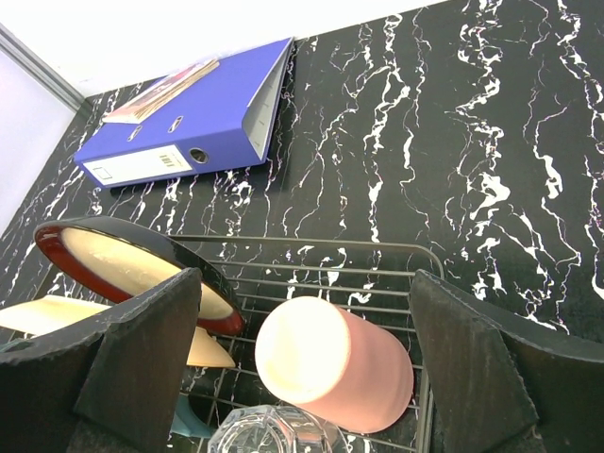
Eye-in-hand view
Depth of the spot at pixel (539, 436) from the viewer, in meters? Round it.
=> Approx. 0.07 m.
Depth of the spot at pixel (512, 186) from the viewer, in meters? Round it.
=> Approx. 0.37 m.
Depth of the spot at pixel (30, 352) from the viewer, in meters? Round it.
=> Approx. 0.07 m.
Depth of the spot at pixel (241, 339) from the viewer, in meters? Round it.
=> Approx. 0.39 m.
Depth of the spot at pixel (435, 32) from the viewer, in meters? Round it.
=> Approx. 0.53 m.
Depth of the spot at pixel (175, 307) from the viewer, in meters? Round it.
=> Approx. 0.12 m.
